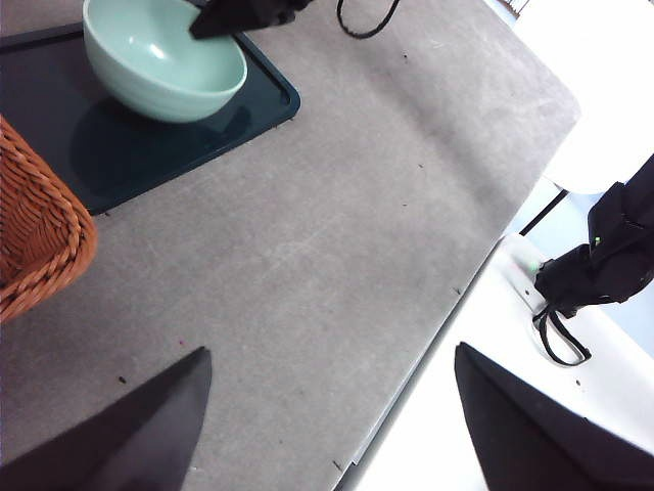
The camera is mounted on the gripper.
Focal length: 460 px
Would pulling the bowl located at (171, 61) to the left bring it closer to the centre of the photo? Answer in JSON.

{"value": "no"}

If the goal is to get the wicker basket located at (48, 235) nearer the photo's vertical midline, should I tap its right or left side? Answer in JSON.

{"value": "left"}

